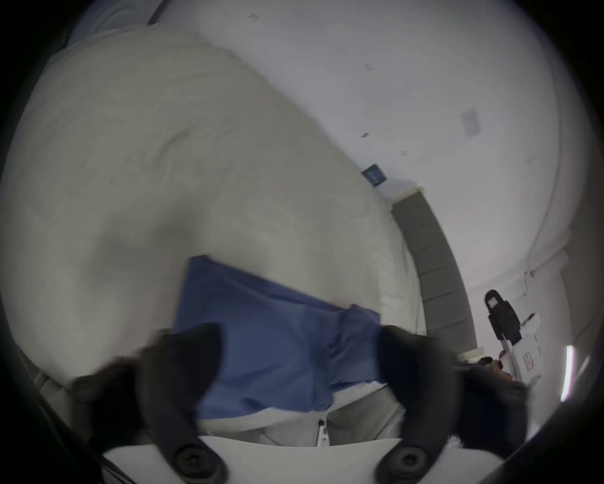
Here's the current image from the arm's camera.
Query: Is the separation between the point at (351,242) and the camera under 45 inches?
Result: yes
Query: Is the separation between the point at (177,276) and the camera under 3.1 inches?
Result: no
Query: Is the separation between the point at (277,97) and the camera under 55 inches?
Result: yes
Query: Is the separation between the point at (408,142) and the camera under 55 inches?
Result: yes
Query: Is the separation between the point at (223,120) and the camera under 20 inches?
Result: yes
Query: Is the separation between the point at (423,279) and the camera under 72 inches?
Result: yes
